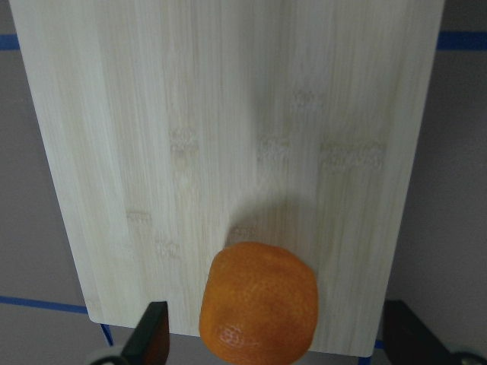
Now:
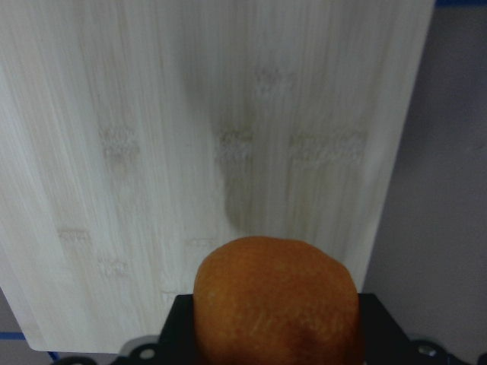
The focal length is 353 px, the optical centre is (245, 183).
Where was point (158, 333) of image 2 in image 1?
[198, 314]
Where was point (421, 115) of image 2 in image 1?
[437, 131]
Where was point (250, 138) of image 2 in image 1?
[288, 143]
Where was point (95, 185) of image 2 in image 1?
[161, 176]
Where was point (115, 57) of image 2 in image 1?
[188, 75]
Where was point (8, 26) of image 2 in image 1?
[113, 50]
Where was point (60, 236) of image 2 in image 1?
[128, 218]
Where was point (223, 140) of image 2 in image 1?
[265, 143]
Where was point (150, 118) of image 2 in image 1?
[209, 123]
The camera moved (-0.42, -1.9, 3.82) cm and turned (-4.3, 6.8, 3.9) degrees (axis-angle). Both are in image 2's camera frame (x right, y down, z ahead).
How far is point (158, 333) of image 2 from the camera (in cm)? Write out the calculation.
Same point in image 1: (198, 314)
Lens distortion: small
Without the rotation = (198, 314) rotated by (4.3, -6.8, -3.9) degrees = (164, 291)
Disparity in y = 291 - 333 = -42 px
Pixels from centre = 291 - 183 = 108 px
Depth = (focal length × move down - pixels from centre × move ahead) / disparity = (353 × (-1.9) - 108 × 3.82) / (-42) = (-670.7 - 412.56) / (-42) = -1083.26 / (-42) = 25.8 cm
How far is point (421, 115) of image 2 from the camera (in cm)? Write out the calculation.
Same point in image 1: (437, 131)
Lens distortion: small
Without the rotation = (437, 131) rotated by (4.3, -6.8, -3.9) degrees = (384, 96)
Disparity in x = 384 - 421 = -37 px
Pixels from centre = 384 - 245 = 139 px
Depth = (focal length × move right - pixels from centre × move ahead) / disparity = (353 × (-0.42) - 139 × 3.82) / (-37) = (-148.26 - 530.98) / (-37) = -679.24 / (-37) = 18.4 cm
